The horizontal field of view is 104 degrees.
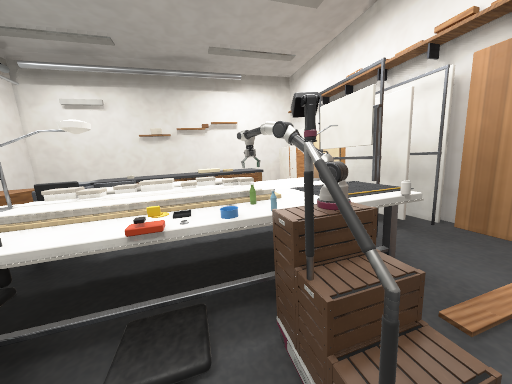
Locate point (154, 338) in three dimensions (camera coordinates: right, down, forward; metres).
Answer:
(-0.636, 0.918, 1.260)

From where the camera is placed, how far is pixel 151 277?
2.083 metres

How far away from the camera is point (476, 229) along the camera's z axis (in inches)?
105.39

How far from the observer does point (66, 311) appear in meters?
1.660

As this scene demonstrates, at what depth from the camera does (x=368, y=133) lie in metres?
2.502

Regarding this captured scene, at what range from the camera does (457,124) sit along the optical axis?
2912 millimetres

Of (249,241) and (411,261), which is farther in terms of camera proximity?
(249,241)

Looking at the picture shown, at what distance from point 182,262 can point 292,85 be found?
23.311 ft

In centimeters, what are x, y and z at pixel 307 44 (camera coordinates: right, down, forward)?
(135.0, -386.7, 527.3)

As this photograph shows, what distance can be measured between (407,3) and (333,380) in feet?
17.013

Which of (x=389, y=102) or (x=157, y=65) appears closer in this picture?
(x=389, y=102)

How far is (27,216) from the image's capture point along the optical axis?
4.418 ft

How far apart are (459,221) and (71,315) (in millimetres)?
4562

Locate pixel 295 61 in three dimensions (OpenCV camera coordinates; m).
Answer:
(1.215, -4.015, 6.188)

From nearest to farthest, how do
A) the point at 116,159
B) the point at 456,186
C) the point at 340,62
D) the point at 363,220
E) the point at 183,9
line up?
the point at 363,220 < the point at 456,186 < the point at 183,9 < the point at 340,62 < the point at 116,159

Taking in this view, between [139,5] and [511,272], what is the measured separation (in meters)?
6.315

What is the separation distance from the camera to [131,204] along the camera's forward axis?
1.521 meters

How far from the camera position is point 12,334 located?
113.0 cm

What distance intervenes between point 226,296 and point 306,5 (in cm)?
507.9

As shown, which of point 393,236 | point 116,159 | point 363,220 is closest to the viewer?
point 363,220

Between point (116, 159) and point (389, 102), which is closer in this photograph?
point (389, 102)

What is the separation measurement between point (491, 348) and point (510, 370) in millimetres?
126

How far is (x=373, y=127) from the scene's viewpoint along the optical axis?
245.3 centimetres
